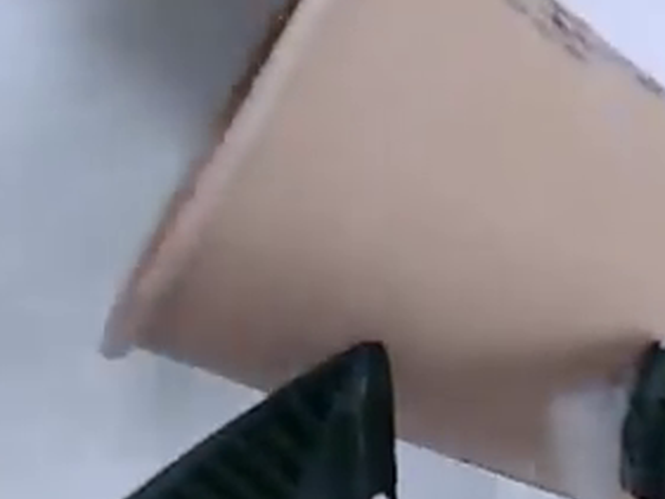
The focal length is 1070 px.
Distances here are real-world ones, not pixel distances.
[INFO] Distance (pixel x=505, y=448, pixel x=585, y=346): 0.019 metres
[INFO] depth of pixel x=62, y=488: 0.203 metres
[INFO] distance camera to pixel x=86, y=228: 0.192 metres
